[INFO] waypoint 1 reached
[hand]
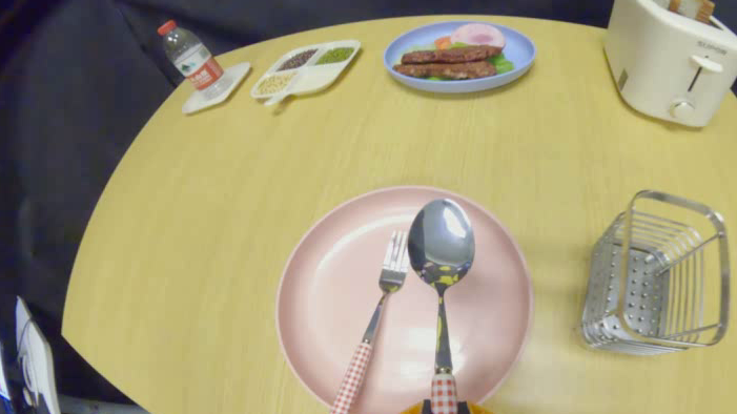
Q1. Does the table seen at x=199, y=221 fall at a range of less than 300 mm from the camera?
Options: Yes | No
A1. No

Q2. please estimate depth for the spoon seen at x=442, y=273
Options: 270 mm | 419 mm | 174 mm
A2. 174 mm

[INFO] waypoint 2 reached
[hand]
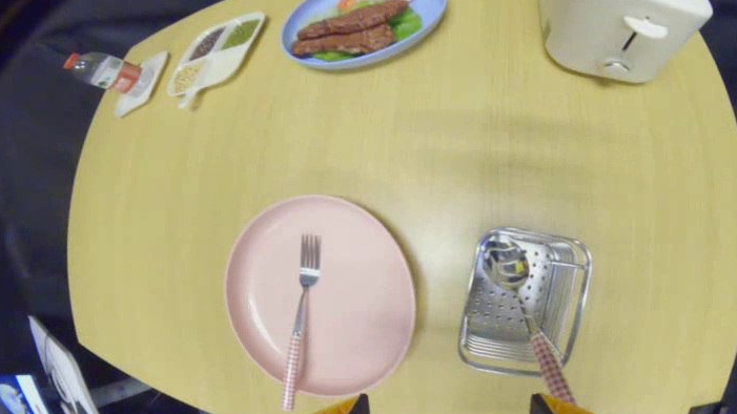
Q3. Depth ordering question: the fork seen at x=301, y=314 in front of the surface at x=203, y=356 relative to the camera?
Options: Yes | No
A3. Yes

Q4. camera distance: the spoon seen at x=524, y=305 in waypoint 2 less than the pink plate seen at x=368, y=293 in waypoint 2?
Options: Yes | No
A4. Yes

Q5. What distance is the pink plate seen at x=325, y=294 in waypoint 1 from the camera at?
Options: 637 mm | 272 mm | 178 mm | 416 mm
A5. 272 mm

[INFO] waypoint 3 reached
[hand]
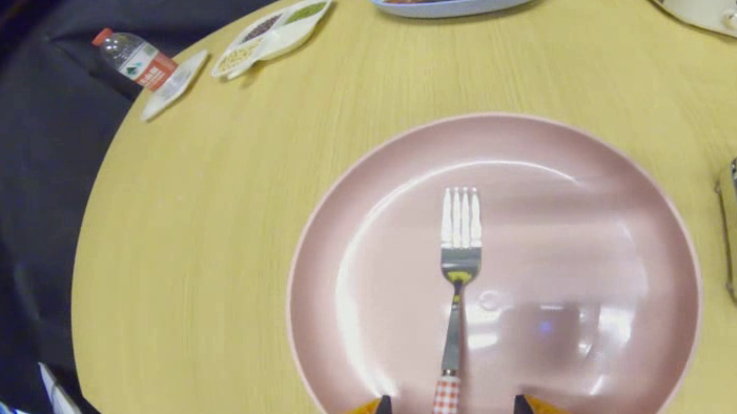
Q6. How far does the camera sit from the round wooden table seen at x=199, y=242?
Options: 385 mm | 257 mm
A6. 257 mm

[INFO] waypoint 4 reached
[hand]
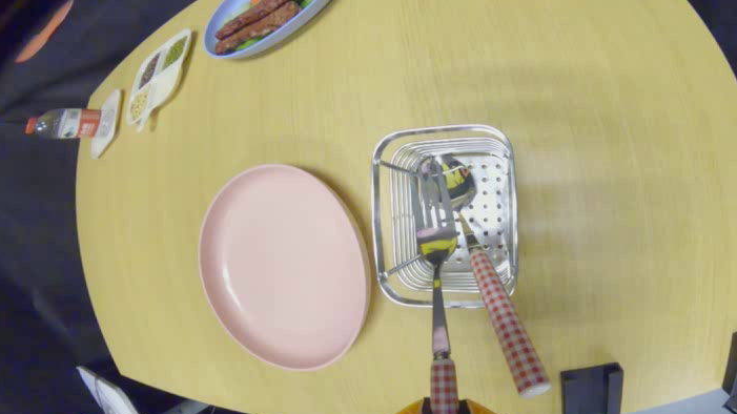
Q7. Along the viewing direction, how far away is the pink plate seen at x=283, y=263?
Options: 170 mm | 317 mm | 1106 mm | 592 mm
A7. 317 mm

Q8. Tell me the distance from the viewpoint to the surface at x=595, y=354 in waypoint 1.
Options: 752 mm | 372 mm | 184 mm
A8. 184 mm

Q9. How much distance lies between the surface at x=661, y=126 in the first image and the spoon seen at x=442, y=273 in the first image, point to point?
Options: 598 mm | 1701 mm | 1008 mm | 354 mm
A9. 354 mm

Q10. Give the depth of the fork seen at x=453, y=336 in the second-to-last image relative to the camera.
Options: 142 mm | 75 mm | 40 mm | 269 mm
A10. 142 mm

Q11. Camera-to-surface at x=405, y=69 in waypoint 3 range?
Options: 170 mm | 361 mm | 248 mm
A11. 248 mm

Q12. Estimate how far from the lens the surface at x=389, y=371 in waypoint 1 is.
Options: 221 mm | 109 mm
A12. 221 mm

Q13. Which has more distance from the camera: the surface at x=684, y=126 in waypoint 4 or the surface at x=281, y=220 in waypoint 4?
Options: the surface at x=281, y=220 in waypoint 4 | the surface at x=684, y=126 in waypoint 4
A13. the surface at x=281, y=220 in waypoint 4

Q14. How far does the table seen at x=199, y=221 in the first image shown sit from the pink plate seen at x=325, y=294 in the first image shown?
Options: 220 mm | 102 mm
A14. 220 mm

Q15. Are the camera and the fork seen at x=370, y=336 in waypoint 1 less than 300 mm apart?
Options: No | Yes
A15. Yes

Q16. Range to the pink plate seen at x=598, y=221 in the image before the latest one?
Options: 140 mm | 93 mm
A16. 140 mm

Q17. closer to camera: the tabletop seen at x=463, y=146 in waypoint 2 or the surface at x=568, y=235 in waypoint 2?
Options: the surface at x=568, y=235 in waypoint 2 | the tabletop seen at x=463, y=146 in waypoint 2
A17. the surface at x=568, y=235 in waypoint 2

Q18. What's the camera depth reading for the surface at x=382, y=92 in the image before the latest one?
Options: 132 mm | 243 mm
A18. 243 mm

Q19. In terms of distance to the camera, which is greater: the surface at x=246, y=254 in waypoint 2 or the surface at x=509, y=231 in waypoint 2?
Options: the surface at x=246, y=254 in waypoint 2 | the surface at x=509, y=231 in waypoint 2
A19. the surface at x=246, y=254 in waypoint 2

